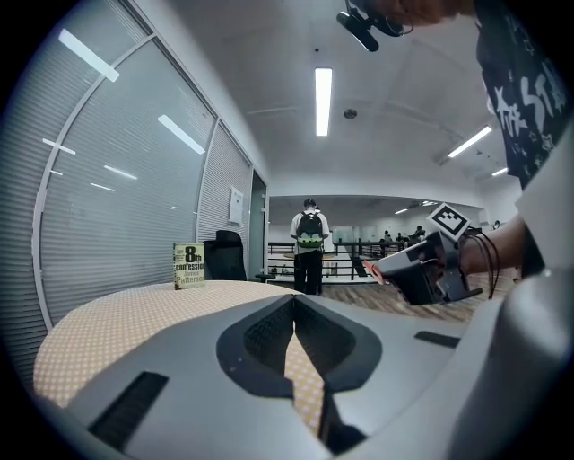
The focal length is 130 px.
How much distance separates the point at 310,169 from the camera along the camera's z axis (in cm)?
311.1

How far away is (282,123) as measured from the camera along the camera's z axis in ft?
7.786

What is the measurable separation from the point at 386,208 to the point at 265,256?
4230mm

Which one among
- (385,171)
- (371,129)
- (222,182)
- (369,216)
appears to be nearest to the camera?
(222,182)

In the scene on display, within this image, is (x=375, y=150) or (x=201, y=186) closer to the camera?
(x=201, y=186)

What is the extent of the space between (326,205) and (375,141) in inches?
92.47

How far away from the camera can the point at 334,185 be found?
306.9 centimetres

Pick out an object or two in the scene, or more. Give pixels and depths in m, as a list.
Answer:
- book (190, 265): 0.636 m

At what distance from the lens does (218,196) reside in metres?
1.380

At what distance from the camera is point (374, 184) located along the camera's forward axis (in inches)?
115.96

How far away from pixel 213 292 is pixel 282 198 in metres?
2.896

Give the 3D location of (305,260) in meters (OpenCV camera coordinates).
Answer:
(0.222, 0.413, 1.729)

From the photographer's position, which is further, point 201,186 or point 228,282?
point 201,186

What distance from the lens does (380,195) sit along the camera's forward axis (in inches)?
114.54

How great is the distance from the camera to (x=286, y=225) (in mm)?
4075

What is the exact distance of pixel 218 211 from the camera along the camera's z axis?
138.6 centimetres

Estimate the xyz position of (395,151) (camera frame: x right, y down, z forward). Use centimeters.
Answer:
(285.9, -204.9, 275.2)

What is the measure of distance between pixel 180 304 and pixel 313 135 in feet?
11.278
